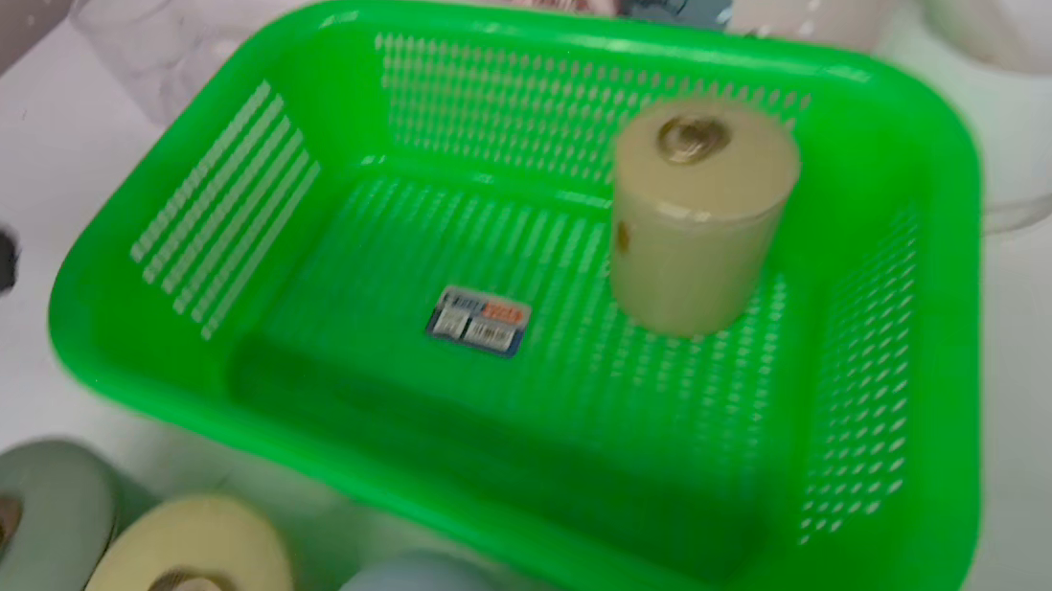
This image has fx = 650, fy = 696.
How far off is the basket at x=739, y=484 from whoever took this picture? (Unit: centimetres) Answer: 30.6 centimetres.
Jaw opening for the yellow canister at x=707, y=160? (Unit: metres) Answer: 0.074 metres.
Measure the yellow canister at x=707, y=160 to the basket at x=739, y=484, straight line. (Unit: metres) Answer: 0.141 metres.
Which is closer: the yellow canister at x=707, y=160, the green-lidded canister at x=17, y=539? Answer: The green-lidded canister.
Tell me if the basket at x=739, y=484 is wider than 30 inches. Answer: Nope.
